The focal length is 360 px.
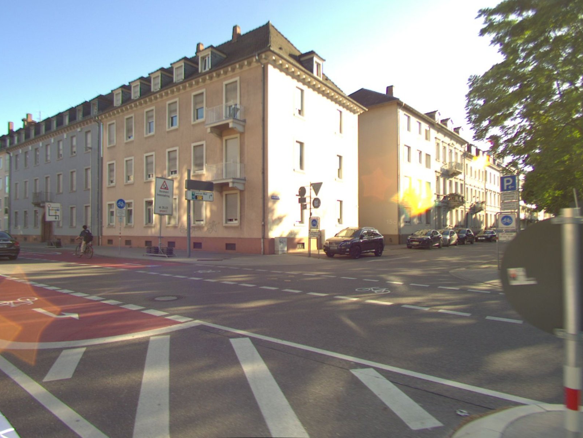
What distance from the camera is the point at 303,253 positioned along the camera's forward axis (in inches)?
886

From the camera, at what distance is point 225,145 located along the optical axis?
22615 millimetres

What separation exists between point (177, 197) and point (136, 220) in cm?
549

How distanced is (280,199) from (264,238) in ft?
8.15

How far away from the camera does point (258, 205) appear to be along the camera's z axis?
2098 centimetres

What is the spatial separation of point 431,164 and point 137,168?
31.2 meters

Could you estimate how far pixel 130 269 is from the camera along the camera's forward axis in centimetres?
1287

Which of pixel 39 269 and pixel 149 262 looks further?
pixel 149 262

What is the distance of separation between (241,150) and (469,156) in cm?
4227

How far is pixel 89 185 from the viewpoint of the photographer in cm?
3244

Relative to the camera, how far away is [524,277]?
11866 mm

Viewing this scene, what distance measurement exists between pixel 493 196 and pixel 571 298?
2525 inches

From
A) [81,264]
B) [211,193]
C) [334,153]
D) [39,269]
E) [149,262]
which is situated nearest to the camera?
[39,269]

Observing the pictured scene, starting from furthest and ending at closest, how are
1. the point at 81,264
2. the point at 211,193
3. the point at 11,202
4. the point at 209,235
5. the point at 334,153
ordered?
the point at 11,202
the point at 334,153
the point at 209,235
the point at 211,193
the point at 81,264

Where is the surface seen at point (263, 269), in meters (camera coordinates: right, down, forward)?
(-1.05, 1.84, 13.70)

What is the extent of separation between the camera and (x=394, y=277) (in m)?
11.4

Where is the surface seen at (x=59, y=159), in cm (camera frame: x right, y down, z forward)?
(-2413, -601, 3608)

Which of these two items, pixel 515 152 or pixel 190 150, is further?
pixel 190 150

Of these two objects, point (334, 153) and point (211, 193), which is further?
point (334, 153)

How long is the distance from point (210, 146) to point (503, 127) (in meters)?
16.8

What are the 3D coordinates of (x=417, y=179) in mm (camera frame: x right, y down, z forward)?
(12788, -3989, 38352)

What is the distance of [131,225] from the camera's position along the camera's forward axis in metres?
28.5

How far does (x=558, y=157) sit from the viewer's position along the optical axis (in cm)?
2946
